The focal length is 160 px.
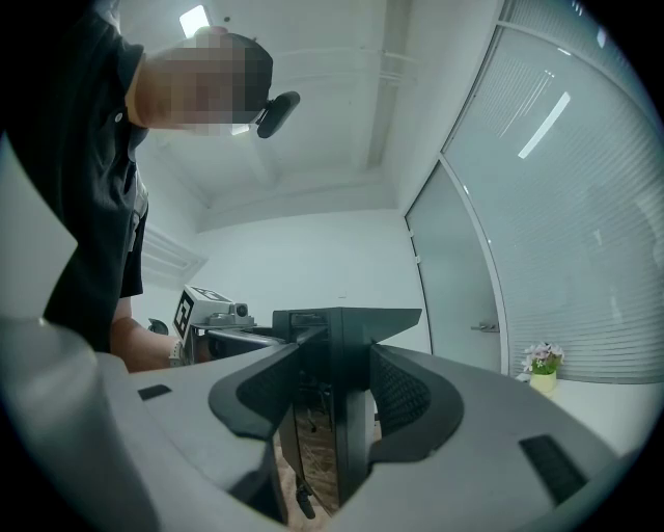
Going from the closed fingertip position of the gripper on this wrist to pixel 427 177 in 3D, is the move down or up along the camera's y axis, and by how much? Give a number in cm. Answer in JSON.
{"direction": "up", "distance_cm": 90.3}

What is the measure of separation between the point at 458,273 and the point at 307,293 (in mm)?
1472

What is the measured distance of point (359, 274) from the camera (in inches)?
69.21

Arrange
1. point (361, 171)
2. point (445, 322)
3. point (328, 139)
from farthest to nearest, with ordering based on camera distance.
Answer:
point (361, 171) → point (328, 139) → point (445, 322)

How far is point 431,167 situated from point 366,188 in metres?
1.177

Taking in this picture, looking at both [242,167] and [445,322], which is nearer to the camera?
[445,322]

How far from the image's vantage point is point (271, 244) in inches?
75.71

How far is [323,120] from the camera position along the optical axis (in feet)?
5.352

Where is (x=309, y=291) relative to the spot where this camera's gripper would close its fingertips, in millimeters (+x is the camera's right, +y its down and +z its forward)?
(-271, 247, 1615)

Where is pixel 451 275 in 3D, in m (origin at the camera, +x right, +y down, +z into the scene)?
(1.007, 0.097, 1.161)

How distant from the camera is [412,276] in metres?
1.706

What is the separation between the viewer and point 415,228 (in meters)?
1.716

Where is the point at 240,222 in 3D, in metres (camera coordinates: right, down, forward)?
(-1.463, -0.647, 2.173)

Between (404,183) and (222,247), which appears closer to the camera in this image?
(404,183)

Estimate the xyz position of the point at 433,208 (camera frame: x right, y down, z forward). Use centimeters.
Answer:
(95.4, -54.4, 132.2)

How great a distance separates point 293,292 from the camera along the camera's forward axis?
172.2 cm

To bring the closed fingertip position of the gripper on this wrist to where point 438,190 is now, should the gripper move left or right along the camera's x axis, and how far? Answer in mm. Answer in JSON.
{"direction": "right", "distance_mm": 951}

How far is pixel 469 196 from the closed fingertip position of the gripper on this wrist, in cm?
131.6

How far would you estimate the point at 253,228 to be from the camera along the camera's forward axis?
202.5 centimetres

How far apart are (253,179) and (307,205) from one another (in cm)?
114.5

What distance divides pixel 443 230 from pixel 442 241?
10.4 centimetres

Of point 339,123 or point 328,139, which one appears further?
point 328,139

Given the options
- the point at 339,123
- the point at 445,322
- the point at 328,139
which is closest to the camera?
the point at 445,322

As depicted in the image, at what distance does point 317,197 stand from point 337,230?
2.253 ft

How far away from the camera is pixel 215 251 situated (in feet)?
6.391

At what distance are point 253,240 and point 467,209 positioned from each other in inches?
90.32

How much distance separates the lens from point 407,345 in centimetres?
149.5
